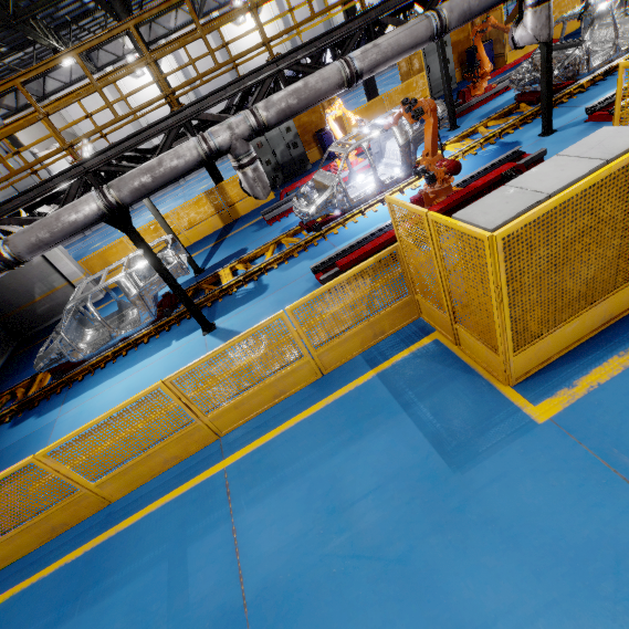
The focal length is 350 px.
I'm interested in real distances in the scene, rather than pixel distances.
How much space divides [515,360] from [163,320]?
8.58 meters

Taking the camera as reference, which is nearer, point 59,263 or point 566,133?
point 566,133

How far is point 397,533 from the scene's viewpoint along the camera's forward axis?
3.72 meters

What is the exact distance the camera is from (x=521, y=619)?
285 cm

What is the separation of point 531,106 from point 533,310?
10.7 metres

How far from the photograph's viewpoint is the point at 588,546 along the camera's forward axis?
3.02 meters

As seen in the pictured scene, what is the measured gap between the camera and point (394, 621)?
3.18m

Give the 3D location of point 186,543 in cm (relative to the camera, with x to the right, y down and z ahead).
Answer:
(-171, 306, 467)

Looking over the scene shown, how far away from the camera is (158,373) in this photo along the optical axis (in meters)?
8.25

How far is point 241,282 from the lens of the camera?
997 cm

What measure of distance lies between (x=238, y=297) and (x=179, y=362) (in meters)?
2.27

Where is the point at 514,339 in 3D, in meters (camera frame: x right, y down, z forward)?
(2.34, 0.30, 4.07)

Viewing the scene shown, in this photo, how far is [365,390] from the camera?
5.38 m

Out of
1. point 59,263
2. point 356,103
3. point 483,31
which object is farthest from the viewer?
point 356,103

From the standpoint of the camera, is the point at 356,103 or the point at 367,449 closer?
the point at 367,449

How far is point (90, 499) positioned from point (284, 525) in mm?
3450

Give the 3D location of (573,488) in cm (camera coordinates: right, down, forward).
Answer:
(257, 173, 339)

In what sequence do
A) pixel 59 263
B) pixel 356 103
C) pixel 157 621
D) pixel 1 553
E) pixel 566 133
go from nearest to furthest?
pixel 157 621, pixel 1 553, pixel 566 133, pixel 59 263, pixel 356 103

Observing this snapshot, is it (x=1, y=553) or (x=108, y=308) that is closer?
(x=1, y=553)

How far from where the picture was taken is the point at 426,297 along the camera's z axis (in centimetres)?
550

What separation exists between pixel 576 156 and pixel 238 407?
5521mm

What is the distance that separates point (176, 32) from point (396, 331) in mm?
28533

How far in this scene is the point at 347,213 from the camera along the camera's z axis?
10.1m
